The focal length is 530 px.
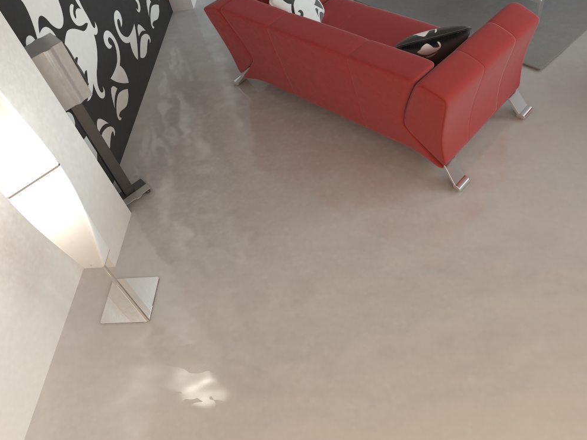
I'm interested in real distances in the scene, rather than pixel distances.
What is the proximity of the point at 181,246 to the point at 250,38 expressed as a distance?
1350 mm

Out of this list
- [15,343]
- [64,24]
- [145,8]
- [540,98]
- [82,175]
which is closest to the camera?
[15,343]

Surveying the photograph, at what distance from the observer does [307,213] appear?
3.07 meters

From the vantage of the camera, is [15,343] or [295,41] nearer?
[15,343]

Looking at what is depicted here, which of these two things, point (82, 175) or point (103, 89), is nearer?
point (82, 175)

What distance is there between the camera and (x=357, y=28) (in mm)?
3464

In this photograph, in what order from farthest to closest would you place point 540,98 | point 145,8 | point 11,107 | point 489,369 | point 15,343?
1. point 145,8
2. point 540,98
3. point 15,343
4. point 489,369
5. point 11,107

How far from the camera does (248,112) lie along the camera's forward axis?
3.74 meters

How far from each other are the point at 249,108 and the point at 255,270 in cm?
139

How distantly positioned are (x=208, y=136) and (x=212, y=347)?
5.22 feet

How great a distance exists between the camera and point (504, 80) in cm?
301

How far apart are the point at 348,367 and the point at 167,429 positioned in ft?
2.87

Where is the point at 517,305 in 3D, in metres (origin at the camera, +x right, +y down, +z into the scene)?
(1.06, 0.41, 2.50)

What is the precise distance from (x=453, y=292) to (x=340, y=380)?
71 cm

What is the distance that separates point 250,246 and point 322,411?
1021mm

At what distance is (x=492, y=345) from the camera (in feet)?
7.87

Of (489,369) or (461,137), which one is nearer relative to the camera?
(489,369)

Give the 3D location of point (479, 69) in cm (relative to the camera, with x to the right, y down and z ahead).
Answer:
(91, -74, 257)

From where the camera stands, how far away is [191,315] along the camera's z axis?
2773 mm

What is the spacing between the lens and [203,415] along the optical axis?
242cm

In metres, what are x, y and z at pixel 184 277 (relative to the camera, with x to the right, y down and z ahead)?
(-0.61, 0.32, 2.93)

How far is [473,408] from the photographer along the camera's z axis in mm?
2246

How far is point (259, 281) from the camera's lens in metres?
2.83
